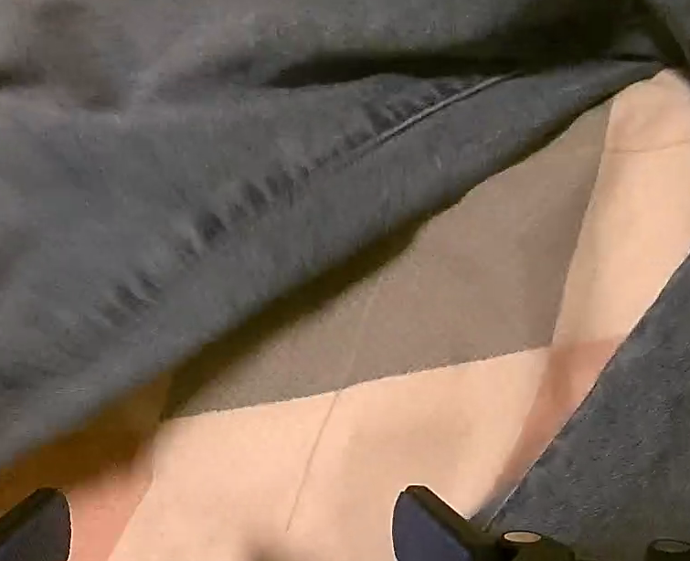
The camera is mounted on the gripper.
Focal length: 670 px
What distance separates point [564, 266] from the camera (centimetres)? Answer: 22.6cm
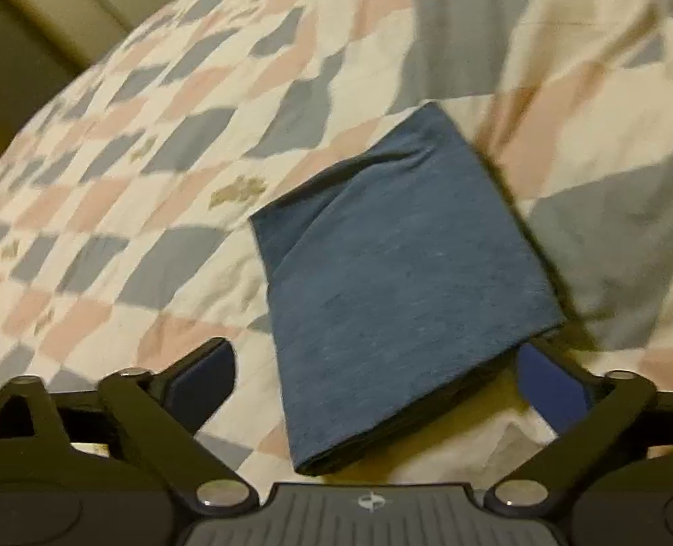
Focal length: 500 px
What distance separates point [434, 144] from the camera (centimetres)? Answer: 40.7cm
